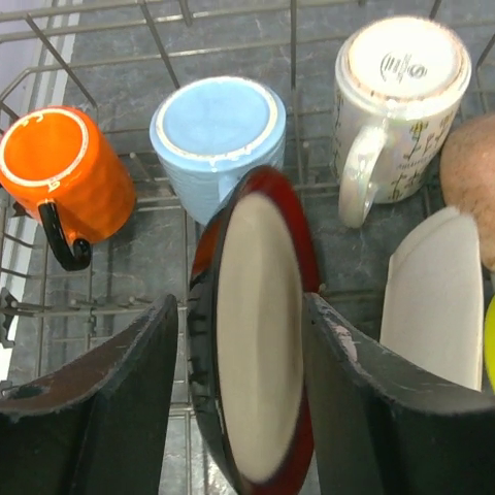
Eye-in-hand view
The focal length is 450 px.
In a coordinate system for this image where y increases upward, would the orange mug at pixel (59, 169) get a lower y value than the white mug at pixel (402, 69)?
yes

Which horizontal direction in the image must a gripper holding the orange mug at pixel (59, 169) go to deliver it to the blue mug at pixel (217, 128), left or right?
right

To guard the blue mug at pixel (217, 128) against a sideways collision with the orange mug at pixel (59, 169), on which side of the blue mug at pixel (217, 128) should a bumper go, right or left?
left

